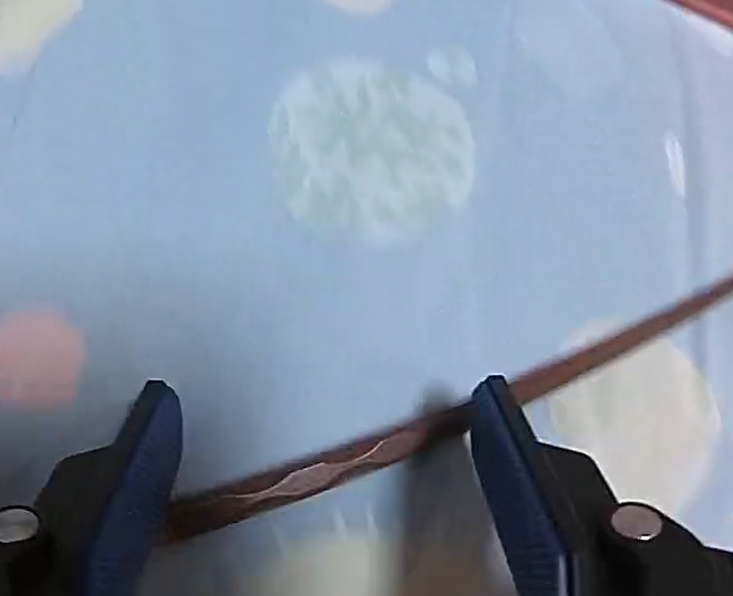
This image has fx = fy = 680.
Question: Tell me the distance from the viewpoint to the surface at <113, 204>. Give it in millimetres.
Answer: 130

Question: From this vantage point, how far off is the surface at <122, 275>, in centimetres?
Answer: 12.6

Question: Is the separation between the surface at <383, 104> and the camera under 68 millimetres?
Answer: no

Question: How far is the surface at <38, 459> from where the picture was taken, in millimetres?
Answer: 109

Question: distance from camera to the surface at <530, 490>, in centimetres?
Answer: 9.4

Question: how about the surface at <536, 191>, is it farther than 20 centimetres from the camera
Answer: no

